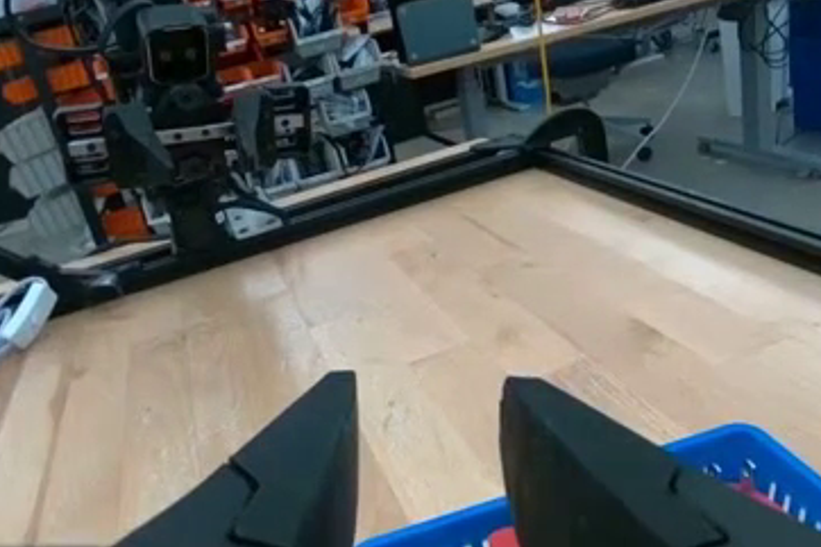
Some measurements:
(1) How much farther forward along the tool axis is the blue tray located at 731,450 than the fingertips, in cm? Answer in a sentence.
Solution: Moving straight along its axis, the tool tip reaches the level of the blue tray located at 731,450 after 12.2 centimeters.
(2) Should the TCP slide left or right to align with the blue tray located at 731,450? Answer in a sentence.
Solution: The blue tray located at 731,450 lies to the gripper's right.
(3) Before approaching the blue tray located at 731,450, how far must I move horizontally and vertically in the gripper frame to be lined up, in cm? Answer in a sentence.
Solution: The in-plane displacement from the gripper axis to the blue tray located at 731,450 amounts to 12.1 centimeters to the right and 9.2 centimeters down.
